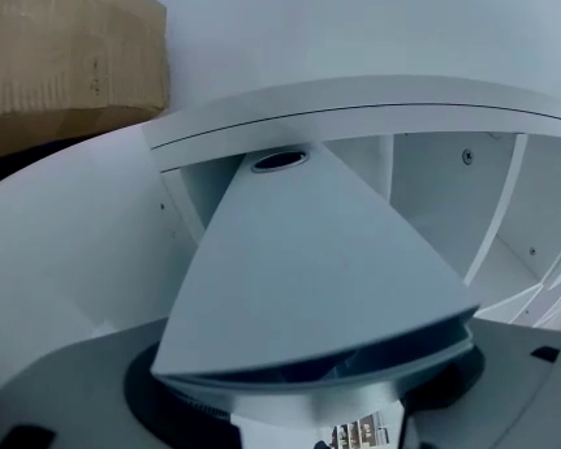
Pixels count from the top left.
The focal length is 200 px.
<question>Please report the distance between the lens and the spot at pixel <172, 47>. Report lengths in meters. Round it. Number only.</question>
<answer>0.22</answer>
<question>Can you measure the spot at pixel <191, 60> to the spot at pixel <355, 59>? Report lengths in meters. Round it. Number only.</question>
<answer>0.25</answer>
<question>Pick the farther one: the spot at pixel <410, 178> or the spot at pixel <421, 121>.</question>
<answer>spot at pixel <410, 178></answer>
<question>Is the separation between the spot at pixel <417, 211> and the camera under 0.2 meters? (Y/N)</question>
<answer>N</answer>
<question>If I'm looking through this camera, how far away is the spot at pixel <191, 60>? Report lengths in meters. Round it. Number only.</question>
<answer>0.23</answer>
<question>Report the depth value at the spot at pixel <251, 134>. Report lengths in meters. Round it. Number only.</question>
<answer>0.10</answer>
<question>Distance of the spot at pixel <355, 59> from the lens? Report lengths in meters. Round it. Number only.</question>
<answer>0.22</answer>
